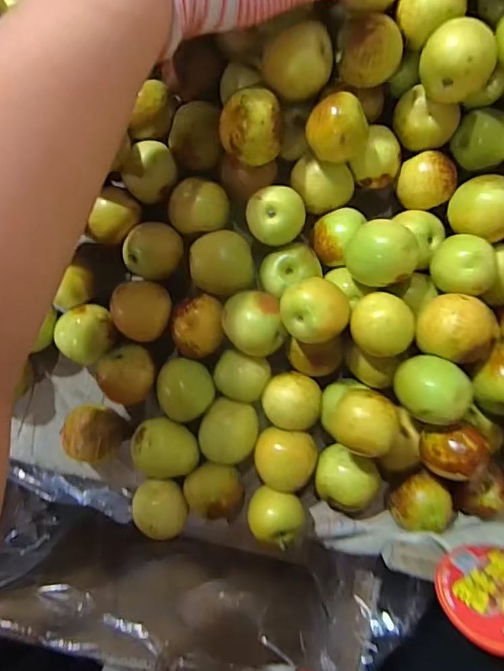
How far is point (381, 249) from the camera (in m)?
0.296
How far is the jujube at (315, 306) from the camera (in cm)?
31.6
